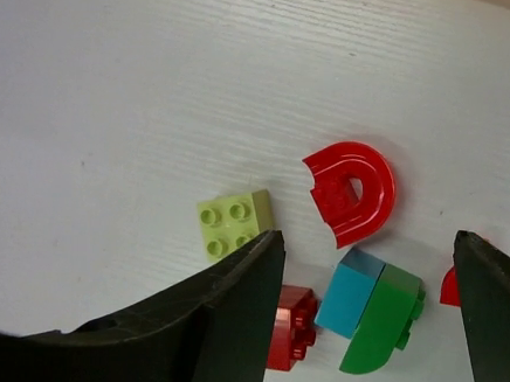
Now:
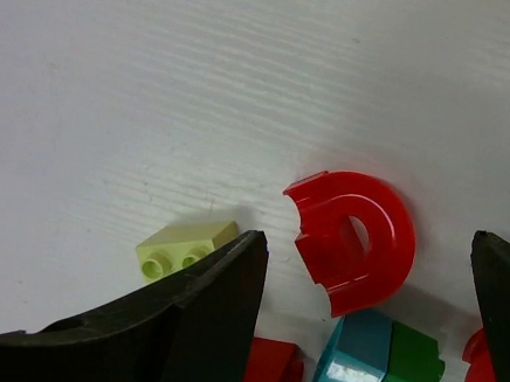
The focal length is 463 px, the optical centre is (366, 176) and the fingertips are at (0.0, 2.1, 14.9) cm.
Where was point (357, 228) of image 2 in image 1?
[354, 183]
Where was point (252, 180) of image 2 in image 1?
[279, 154]
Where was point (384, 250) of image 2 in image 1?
[373, 195]
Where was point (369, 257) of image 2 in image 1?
[362, 204]
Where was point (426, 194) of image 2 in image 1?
[404, 158]
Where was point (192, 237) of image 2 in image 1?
[237, 195]
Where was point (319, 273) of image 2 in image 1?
[327, 216]
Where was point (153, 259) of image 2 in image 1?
[209, 209]
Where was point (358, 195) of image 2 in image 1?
[356, 159]
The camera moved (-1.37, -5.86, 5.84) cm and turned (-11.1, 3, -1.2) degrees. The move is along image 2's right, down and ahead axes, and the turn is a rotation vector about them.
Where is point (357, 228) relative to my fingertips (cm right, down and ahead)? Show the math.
In image 1: (354, 183)
Lens distortion: small
Corrected for the turn = (354, 183) rotated by (11.1, -3, 1.2) degrees = (330, 92)
Parallax in y = 92 - 228 = -136 px
Pixels from centre = 92 - 176 = -84 px
Depth = (focal length * move down - pixels from centre * move ahead) / parallax = (463 * (-5.86) - (-84) * 5.84) / (-136) = (-2713.18 - (-490.56)) / (-136) = -2222.62 / (-136) = 16.3 cm
Right of the camera = (x - centre x) * depth / focal length = (357 - 366) * 16.3 / 463 = -0.3 cm
Down from the camera = (y - centre y) * depth / focal length = (228 - 176) * 16.3 / 463 = 1.8 cm
Offset = (right, down, depth) - fingertips = (-0.3, 1.8, 16.3) - (0.0, 2.1, 14.9) = (-0.3, -0.3, 1.4) cm
Between the fingers? maybe
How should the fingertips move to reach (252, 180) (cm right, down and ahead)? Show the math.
In image 1: (279, 154)
Lens distortion: small
Corrected for the turn = (279, 154) rotated by (11.1, -3, 1.2) degrees = (252, 59)
Parallax in y = 59 - 180 = -121 px
Pixels from centre = 59 - 176 = -117 px
Depth = (focal length * move down - pixels from centre * move ahead) / parallax = (463 * (-5.86) - (-117) * 5.84) / (-121) = (-2713.18 - (-683.28)) / (-121) = -2029.9 / (-121) = 16.8 cm
Right of the camera = (x - centre x) * depth / focal length = (252 - 366) * 16.8 / 463 = -4.1 cm
Down from the camera = (y - centre y) * depth / focal length = (180 - 176) * 16.8 / 463 = 0.1 cm
Offset = (right, down, depth) - fingertips = (-4.1, 0.1, 16.8) - (0.0, 2.1, 14.9) = (-4.1, -2.0, 1.9) cm
Between the fingers? no
